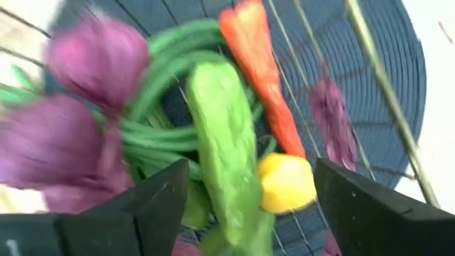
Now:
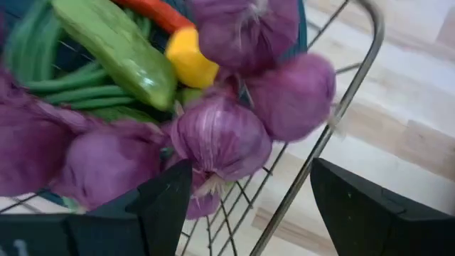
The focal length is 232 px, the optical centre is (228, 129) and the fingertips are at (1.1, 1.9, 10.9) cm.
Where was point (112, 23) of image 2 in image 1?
[236, 129]
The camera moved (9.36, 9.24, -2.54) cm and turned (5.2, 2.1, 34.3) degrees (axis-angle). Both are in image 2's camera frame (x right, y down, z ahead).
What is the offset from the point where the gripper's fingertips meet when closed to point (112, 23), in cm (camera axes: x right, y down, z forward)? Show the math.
Match in image 1: (236, 129)
Lens distortion: small
With the camera's turn undone = (236, 129) rotated by (-5.2, -2.1, -34.3) degrees = (233, 147)
Shift in y = 147 − 23 = 124 px
Pixels from centre = 147 − 129 = 18 px
Depth = (focal length × move down − pixels from centre × move ahead) ÷ shift = (232 × 9.24 − 18 × (-2.54)) ÷ 124 = (2143.68 − (-45.72)) ÷ 124 = 2189.4 ÷ 124 = 17.7 cm
Right of the camera ≈ -9.0 cm
Down from the camera ≈ -8.2 cm
From the fingertips = (right, down, depth) − fingertips = (-9.0, -8.2, 17.7) − (1.1, 1.9, 10.9) = (-10.1, -10.1, 6.8) cm
Between the fingers? no
